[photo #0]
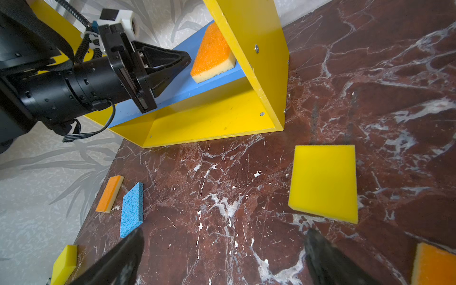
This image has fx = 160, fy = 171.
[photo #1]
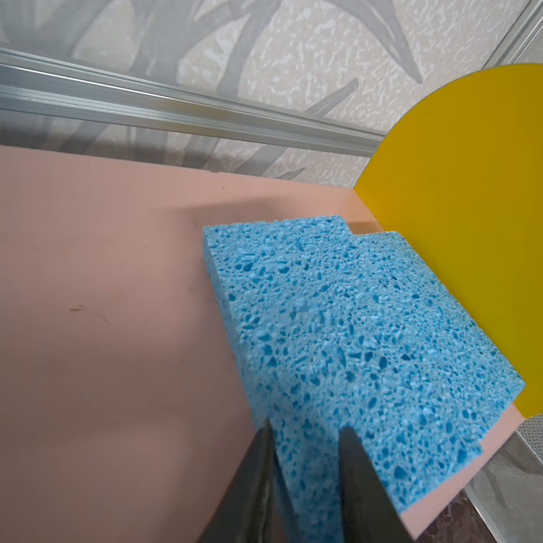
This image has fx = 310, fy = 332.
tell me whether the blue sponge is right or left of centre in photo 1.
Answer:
right
